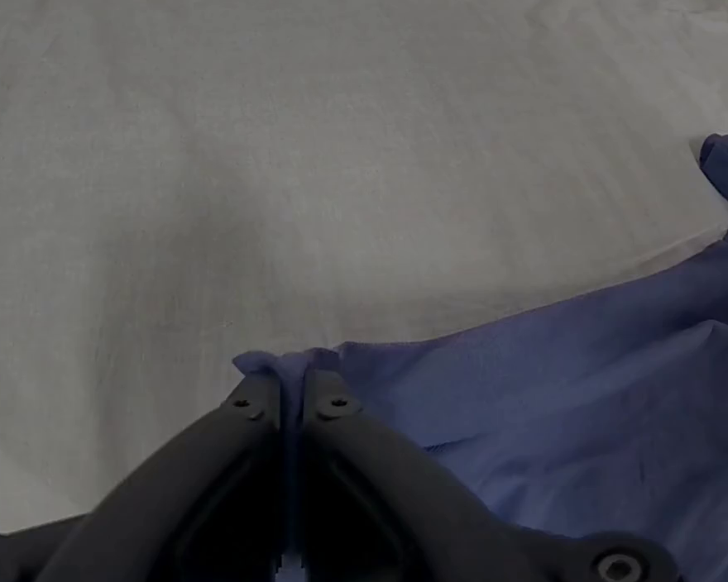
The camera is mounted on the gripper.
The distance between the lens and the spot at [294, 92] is 330 mm.
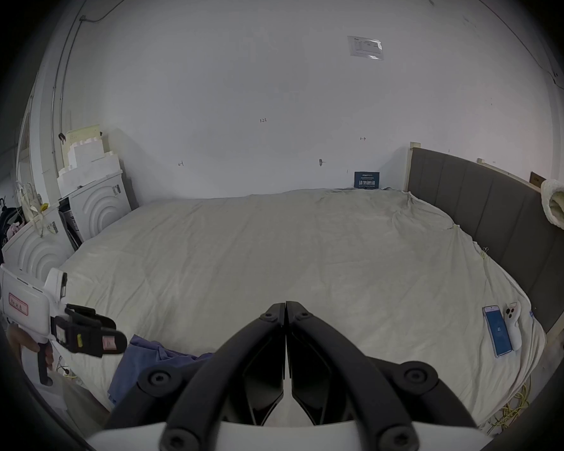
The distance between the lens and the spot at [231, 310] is 380 mm.
